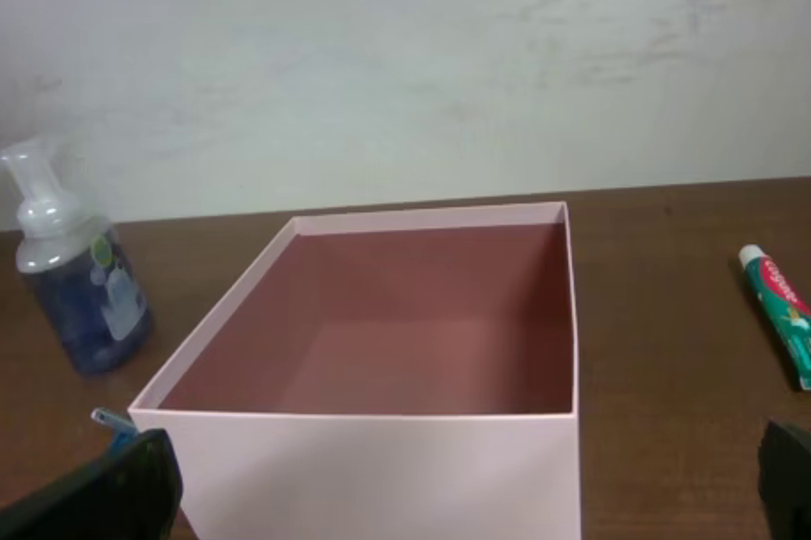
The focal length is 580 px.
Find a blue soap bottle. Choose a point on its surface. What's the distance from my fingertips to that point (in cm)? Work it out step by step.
Where the fingertips would meet: at (452, 460), depth ≈ 9.5 cm
Blue soap bottle: at (75, 268), depth ≈ 40.7 cm
Ahead = object depth - fingertip depth = 40.7 - 9.5 = 31.2 cm
Right of the fingertips ≈ -27.0 cm
Down from the fingertips ≈ -2.1 cm
Straight-line distance = √(ahead² + right² + down²) = √(31.2² + (-27.0)² + (-2.1)²) = 41.3 cm
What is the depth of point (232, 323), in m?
0.324
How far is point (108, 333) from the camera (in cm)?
43.4
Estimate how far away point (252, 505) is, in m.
0.266
